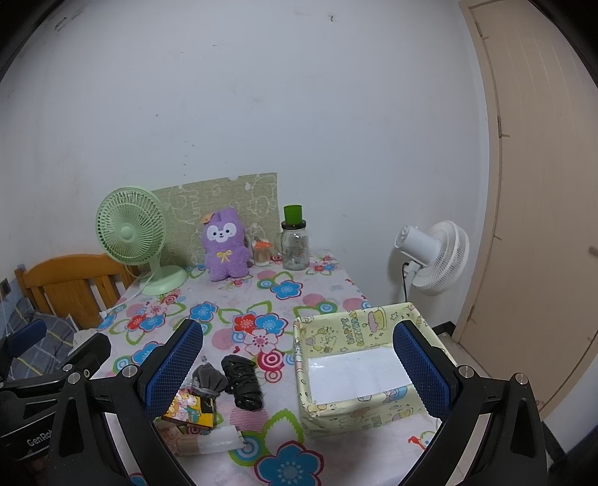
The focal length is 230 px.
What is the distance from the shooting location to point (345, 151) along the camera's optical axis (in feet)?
2.36

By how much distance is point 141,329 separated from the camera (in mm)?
442

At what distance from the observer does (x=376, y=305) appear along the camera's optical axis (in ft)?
3.32

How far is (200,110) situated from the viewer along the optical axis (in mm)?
578

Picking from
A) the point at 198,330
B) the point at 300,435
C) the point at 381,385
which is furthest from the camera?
the point at 381,385

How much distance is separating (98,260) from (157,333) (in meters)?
0.51

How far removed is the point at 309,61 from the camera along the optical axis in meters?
0.56

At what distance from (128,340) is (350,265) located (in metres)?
0.79

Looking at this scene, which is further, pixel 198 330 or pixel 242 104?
pixel 242 104

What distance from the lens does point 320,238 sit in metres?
0.83

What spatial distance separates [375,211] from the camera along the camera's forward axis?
82.5 centimetres

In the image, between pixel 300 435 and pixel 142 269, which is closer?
pixel 300 435

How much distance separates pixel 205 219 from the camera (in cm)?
68.5

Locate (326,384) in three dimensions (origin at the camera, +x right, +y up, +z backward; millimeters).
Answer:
(45, -199, -316)

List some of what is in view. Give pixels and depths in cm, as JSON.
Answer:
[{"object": "purple plush", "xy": [224, 245], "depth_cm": 64.9}, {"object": "yellow cartoon box", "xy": [359, 370], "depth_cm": 33.4}, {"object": "small grey pouch", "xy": [208, 380], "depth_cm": 29.4}, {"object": "cartoon tissue pack", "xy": [191, 408], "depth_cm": 24.5}, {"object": "white floor fan", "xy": [437, 254], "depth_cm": 70.2}, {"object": "crumpled black bag", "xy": [242, 383], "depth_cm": 30.1}]

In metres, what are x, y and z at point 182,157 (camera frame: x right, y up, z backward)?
(-0.368, 0.317, -0.629)

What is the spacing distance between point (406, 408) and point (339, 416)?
0.316ft

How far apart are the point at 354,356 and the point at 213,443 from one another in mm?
266
